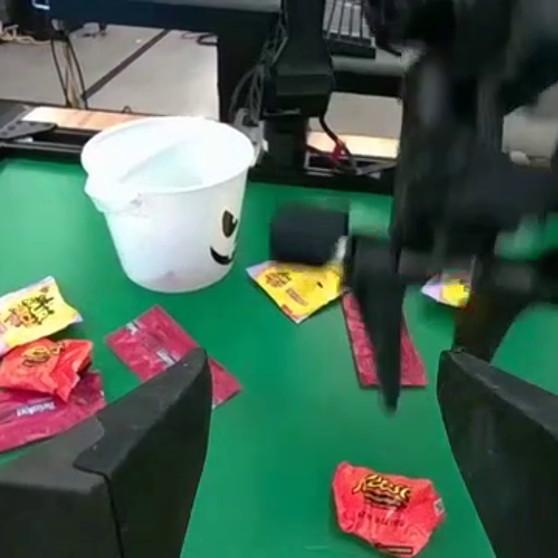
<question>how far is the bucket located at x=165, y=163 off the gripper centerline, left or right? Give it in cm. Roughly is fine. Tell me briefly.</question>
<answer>Close to 13 centimetres left.</answer>
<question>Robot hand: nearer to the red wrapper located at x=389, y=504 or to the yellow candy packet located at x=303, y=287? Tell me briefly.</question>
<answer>Nearer: the red wrapper</answer>
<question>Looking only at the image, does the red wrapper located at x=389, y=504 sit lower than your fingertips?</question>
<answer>Yep.</answer>
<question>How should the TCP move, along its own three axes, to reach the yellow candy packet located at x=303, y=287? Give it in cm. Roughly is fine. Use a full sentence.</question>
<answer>Move the gripper 1 centimetre right, 11 centimetres down and 35 centimetres forward.</answer>
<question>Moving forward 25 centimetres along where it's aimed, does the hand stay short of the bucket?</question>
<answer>yep</answer>
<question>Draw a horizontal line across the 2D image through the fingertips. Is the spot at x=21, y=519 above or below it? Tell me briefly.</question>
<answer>The spot at x=21, y=519 appears below the fingertips in the 2D image.</answer>
